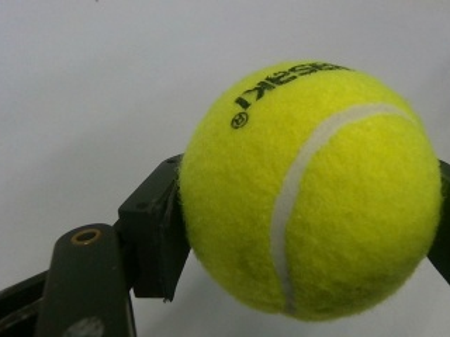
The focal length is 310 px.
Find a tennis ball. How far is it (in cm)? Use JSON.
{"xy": [311, 172], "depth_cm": 5.9}
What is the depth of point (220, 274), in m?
0.071
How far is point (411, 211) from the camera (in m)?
0.063
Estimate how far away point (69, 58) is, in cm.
18.2
